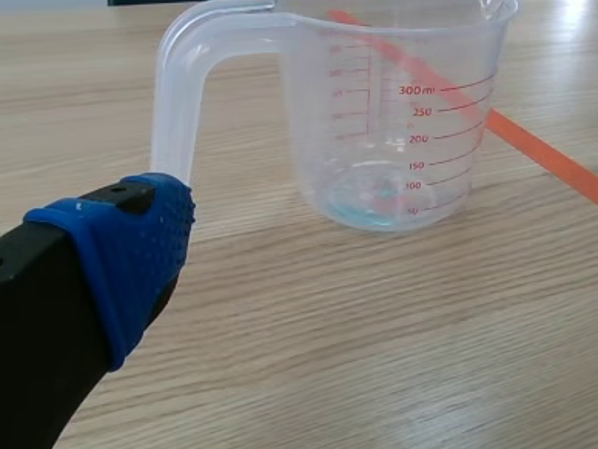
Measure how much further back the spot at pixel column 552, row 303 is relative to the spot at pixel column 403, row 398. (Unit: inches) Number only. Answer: 1.3
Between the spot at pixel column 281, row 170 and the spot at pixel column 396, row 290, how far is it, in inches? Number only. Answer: 4.0
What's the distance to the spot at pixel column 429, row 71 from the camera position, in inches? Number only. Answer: 7.8
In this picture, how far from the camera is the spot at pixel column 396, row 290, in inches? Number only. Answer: 8.6
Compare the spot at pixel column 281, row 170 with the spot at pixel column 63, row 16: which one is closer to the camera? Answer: spot at pixel column 281, row 170
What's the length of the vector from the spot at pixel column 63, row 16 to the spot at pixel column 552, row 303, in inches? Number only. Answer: 18.8
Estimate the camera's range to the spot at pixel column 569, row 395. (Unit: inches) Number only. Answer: 6.8
